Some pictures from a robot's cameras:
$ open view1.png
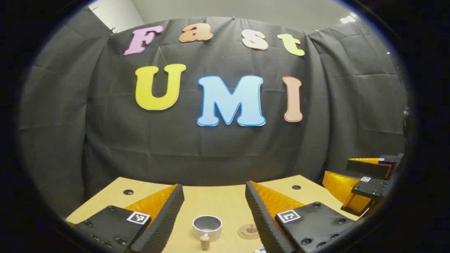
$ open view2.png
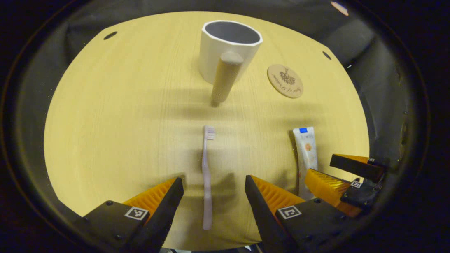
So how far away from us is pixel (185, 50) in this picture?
About 21.3 centimeters.
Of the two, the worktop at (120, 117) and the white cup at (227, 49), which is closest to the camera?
The white cup, it seems.
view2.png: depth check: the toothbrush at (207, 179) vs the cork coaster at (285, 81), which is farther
It would be the cork coaster.
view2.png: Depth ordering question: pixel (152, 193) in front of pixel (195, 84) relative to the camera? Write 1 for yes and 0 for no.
1
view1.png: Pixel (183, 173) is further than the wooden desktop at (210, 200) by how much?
Roughly 9.8 centimeters.
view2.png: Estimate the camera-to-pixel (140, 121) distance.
Depth: 16.2 centimeters.
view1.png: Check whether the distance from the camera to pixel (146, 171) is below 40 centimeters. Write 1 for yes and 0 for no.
0
